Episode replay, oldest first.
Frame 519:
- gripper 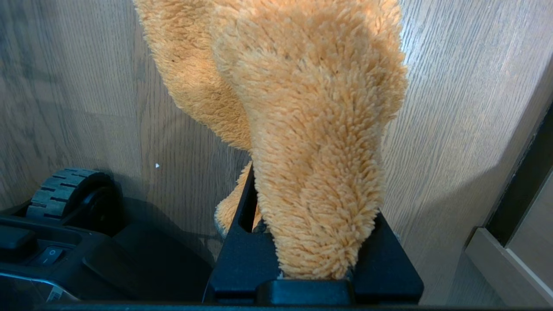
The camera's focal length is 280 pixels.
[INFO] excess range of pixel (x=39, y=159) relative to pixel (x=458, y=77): 9 cm.
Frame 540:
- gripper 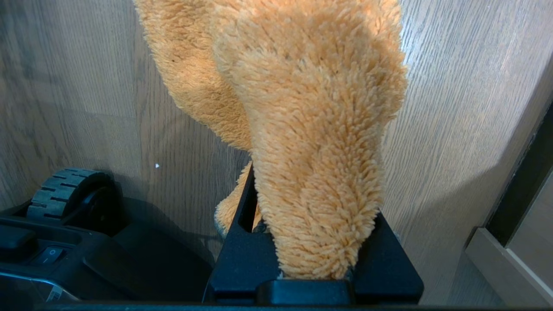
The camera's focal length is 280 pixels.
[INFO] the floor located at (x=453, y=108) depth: 43 cm.
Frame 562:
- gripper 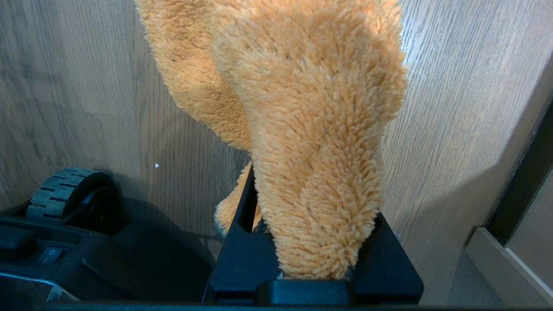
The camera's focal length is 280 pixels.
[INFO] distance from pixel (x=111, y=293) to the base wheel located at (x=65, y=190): 19 cm.
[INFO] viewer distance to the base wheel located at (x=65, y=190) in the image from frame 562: 40 cm.
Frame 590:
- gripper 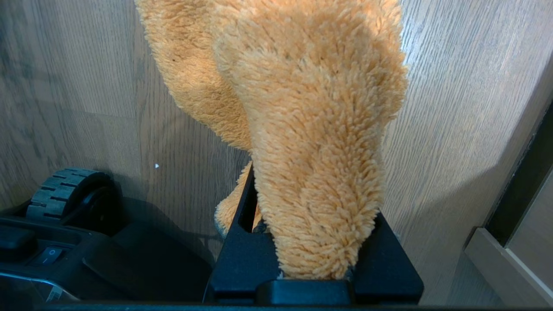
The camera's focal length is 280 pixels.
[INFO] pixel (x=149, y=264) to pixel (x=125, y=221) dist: 18 cm.
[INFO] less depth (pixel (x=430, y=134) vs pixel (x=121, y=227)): Pixel (x=430, y=134).
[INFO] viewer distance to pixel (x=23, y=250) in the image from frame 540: 30 cm.
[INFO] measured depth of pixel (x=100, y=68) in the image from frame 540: 43 cm.
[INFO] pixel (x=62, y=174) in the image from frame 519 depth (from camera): 42 cm.
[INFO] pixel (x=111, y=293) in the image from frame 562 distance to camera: 31 cm.
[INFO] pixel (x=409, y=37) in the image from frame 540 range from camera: 40 cm.
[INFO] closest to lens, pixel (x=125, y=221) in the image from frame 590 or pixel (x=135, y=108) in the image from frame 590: Pixel (x=135, y=108) in the image from frame 590.
